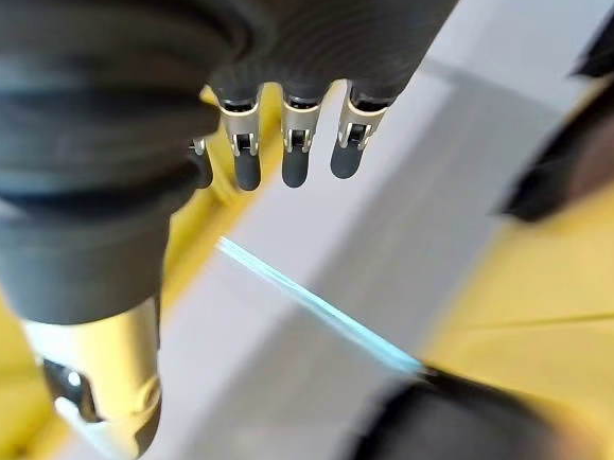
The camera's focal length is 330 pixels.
Report the depth value at the surface at (141, 342). Measure in millimeters.

Approximately 81 mm

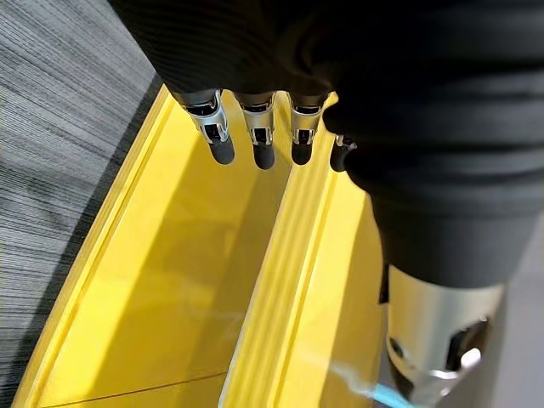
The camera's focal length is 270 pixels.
Report the depth value at the surface at (22, 219). Measure in millimeters.

Approximately 452 mm

